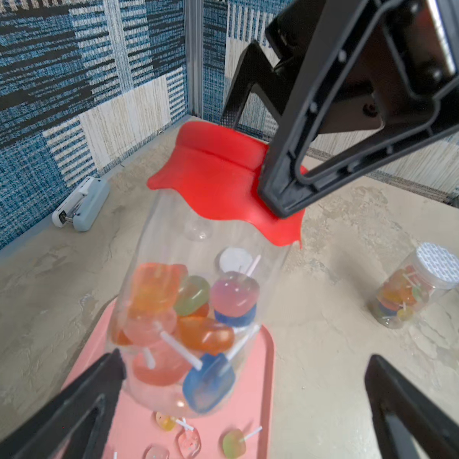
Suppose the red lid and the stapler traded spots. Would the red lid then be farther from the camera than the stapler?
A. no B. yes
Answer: B. yes
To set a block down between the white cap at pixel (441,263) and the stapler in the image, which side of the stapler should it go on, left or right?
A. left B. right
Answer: B. right
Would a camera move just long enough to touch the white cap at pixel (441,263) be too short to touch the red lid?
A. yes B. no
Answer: B. no
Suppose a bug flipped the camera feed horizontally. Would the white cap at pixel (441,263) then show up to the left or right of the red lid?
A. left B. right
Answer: A. left
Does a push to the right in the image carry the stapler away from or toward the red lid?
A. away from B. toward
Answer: B. toward
